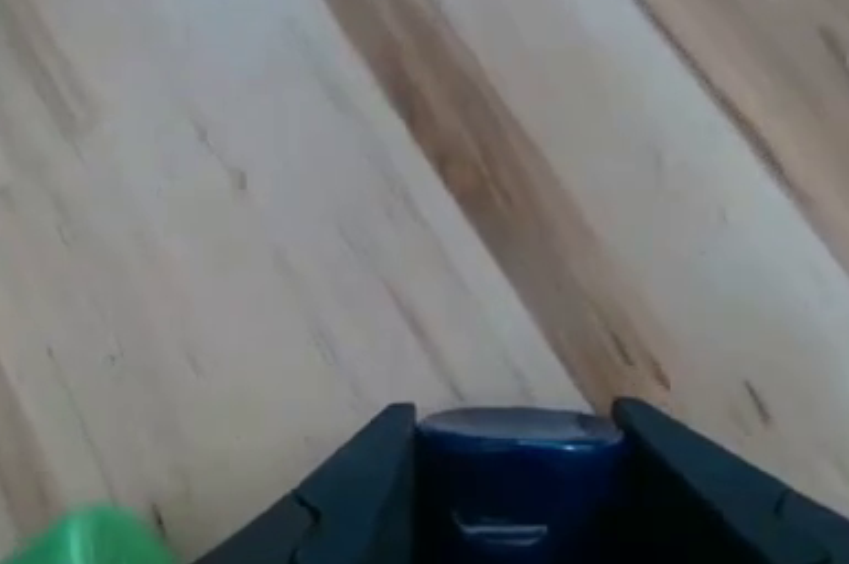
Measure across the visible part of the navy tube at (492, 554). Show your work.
Real size: about 2.6 cm
Endpoints: (415, 554), (625, 554)
Size in the image = 625 - 415 = 210 px
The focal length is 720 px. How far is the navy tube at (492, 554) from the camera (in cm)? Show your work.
Distance = focal length * real size / size in the image = 720 * 2.6 / 210 = 8.9 cm
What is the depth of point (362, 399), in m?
0.121
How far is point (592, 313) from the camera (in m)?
0.116
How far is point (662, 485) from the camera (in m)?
0.082
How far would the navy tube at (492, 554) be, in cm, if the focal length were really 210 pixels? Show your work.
Distance = focal length * real size / size in the image = 210 * 2.6 / 210 = 2.6 cm
